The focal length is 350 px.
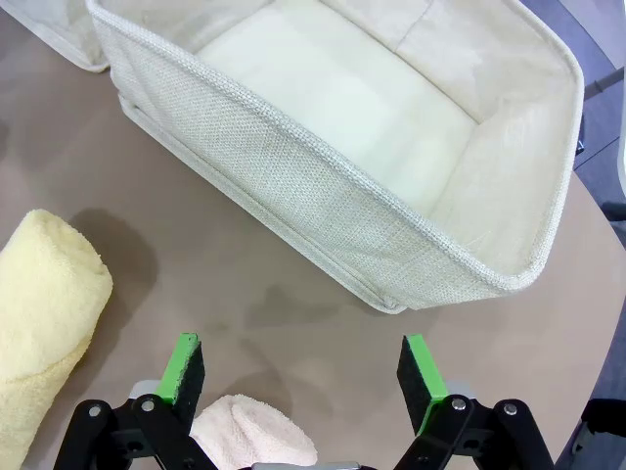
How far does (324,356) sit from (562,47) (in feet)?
0.985

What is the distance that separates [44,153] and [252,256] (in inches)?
7.54

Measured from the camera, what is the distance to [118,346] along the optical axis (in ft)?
0.714

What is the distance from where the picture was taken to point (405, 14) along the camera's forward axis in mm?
262

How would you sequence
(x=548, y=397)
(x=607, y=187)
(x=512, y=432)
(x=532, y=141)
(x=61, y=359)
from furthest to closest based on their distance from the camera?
(x=607, y=187) > (x=548, y=397) > (x=532, y=141) > (x=61, y=359) > (x=512, y=432)

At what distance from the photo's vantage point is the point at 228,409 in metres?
0.196

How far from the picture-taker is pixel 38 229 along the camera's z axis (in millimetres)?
153

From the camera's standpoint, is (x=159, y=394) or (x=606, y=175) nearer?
(x=159, y=394)

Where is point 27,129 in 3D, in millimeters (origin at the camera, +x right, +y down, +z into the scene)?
(-239, -94, 216)

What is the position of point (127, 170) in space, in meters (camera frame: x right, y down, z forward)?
(-0.136, -0.053, 0.232)

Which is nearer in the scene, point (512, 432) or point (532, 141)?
point (512, 432)

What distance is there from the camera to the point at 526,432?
2.94 inches

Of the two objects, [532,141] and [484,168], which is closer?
[532,141]

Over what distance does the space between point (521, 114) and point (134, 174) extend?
300 millimetres

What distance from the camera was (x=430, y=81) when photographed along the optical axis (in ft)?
0.951

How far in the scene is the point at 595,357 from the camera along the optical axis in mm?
307

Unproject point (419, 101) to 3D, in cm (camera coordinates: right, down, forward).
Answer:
(9.2, -12.3, 28.3)

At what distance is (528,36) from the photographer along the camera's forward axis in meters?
0.208

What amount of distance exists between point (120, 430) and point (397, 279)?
0.150 meters

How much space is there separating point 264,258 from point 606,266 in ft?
1.308

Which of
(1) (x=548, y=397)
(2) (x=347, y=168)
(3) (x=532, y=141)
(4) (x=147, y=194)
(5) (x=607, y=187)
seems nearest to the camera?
(2) (x=347, y=168)

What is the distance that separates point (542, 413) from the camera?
0.929 feet

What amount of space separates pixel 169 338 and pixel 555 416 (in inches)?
15.18
